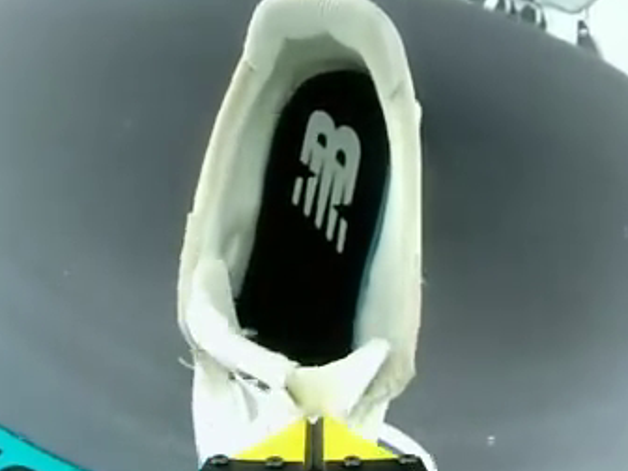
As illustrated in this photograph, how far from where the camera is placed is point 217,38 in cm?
21.0

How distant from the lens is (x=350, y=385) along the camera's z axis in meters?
0.121

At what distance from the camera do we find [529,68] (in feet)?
0.660

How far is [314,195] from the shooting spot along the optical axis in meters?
0.180

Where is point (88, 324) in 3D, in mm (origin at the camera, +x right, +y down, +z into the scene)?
(-151, 56, 229)

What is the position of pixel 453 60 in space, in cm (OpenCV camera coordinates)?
(8.0, -10.3, 20.4)

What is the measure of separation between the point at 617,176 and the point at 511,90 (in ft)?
0.310

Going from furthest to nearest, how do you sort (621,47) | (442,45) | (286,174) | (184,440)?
(621,47) > (184,440) > (442,45) > (286,174)

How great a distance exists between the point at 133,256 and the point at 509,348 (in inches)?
9.36

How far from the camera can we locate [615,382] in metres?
0.214

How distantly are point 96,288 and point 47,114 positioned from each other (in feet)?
0.415

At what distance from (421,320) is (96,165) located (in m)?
0.220

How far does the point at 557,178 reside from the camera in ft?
0.675

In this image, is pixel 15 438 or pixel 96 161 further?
pixel 15 438

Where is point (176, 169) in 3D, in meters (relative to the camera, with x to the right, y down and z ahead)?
(-0.079, -0.039, 0.217)

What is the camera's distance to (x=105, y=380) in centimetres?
23.3

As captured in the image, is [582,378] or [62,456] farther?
[62,456]

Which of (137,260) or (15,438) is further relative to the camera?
(15,438)

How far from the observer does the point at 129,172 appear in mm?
219

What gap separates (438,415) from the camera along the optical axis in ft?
0.728

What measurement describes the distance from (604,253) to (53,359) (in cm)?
39.2

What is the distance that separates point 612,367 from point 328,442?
24.5 centimetres

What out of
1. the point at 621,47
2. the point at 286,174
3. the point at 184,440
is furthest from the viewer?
the point at 621,47
